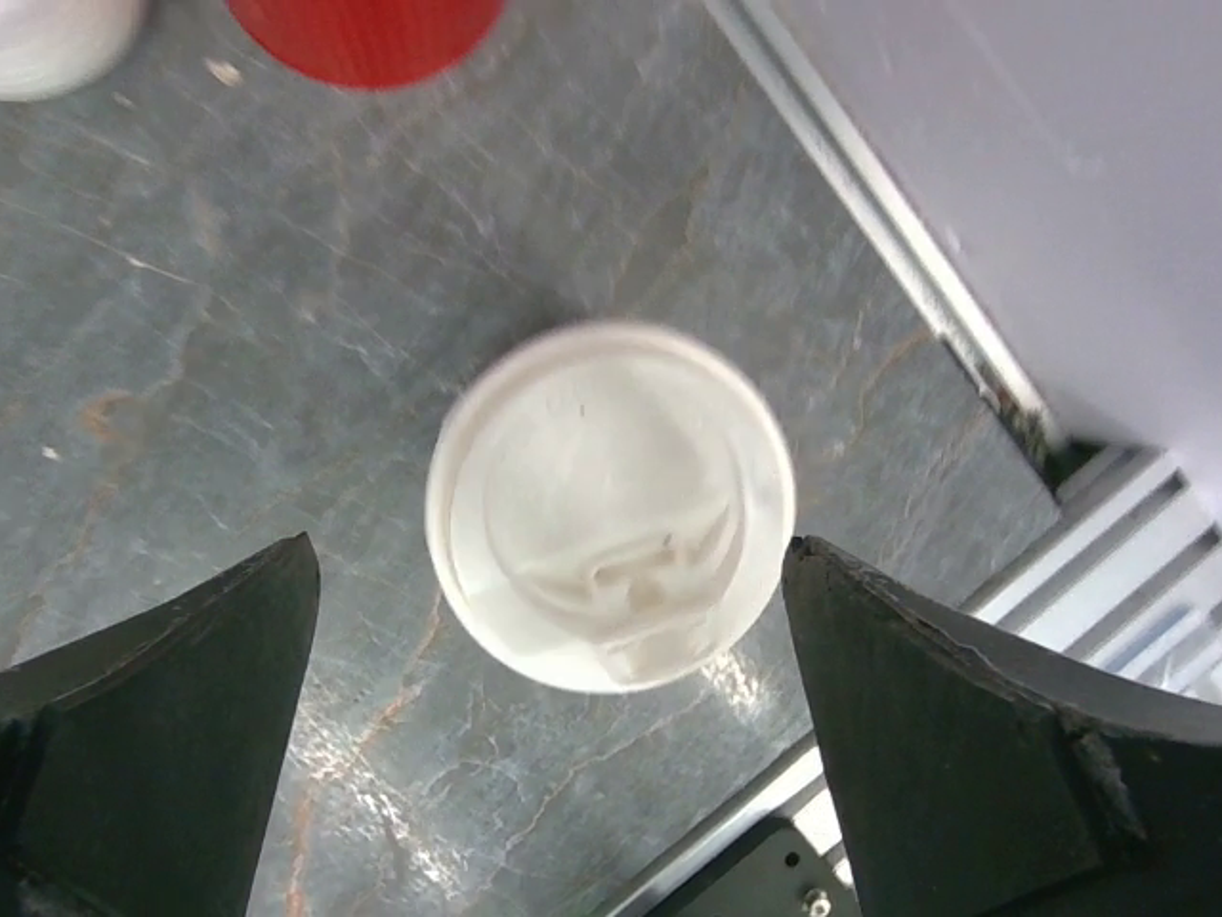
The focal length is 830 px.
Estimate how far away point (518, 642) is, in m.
0.192
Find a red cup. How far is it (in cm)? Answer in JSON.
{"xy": [356, 42], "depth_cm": 26.8}
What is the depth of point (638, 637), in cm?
19.5
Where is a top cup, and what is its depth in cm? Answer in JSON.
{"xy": [610, 478], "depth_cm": 19.1}
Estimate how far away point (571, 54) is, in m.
0.292
